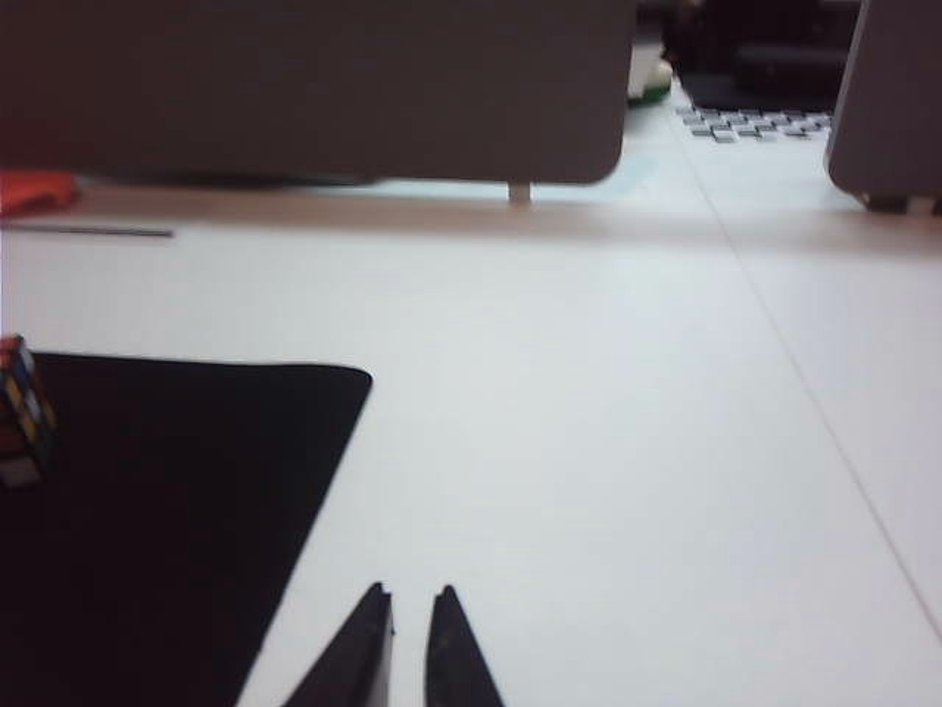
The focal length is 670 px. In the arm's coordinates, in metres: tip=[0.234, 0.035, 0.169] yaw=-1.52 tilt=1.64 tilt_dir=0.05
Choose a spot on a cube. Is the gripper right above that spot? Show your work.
Cube: pixel (27, 419)
Where the gripper would land: below the image
Error right in the image ~ -0.221 m
Error up in the image ~ 0.210 m
Image right, in the arm's axes = (cos(yaw), sin(yaw)) = (cos(-1.52), sin(-1.52)) = (0.051, -0.999)
Image up, in the arm's axes = (-sin(yaw), cos(yaw)) = (0.999, 0.051)
Move = error right * image right + error up * image up = -0.221 * (0.051, -0.999) + 0.210 * (0.999, 0.051) = (0.199, 0.231) m
Target = tip + move = (0.234, 0.035) + (0.199, 0.231) = (0.433, 0.266) m
Length of the move = sqrt(0.199**2 + 0.231**2) = 0.305 m
Lined up (within 0.02 m)? 0.305 >= 0.02, so no
